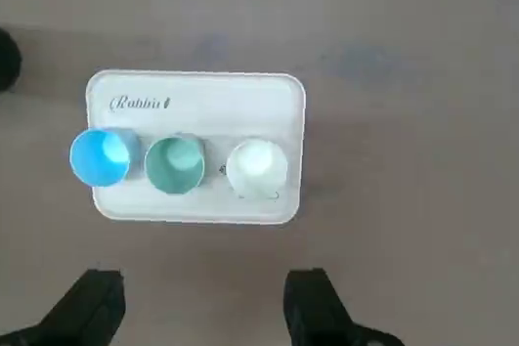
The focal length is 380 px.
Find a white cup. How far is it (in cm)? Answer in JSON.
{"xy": [257, 167], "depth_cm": 55.8}
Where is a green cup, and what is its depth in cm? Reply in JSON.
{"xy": [175, 163], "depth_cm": 55.0}
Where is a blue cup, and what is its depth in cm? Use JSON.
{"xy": [103, 157], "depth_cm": 52.6}
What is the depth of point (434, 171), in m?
0.551
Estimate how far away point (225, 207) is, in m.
0.574
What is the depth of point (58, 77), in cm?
53.6
